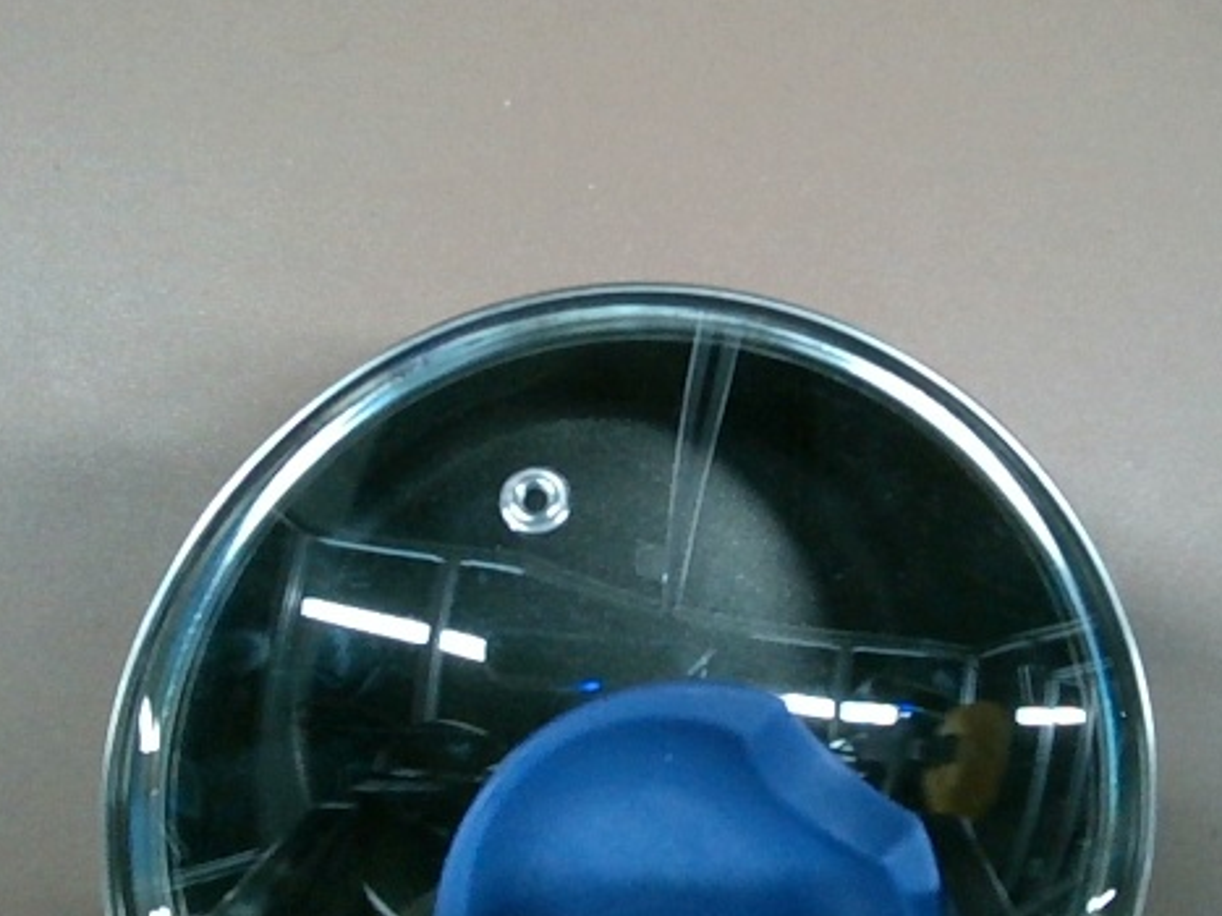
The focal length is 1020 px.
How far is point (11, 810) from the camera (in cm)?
22.5
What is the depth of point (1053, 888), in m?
0.180
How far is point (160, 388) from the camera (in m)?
0.233
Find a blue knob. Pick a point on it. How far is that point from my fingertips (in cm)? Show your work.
Where the fingertips would meet: at (637, 876), depth ≈ 16.4 cm
Blue knob: at (689, 904), depth ≈ 12.3 cm
Forward = object depth − fingertip depth = 12.3 − 16.4 = -4.1 cm
Right of the fingertips ≈ 0.9 cm
Down from the fingertips ≈ -1.2 cm
Distance = √(forward² + right² + down²) = √((-4.1)² + 0.9² + (-1.2)²) = 4.4 cm
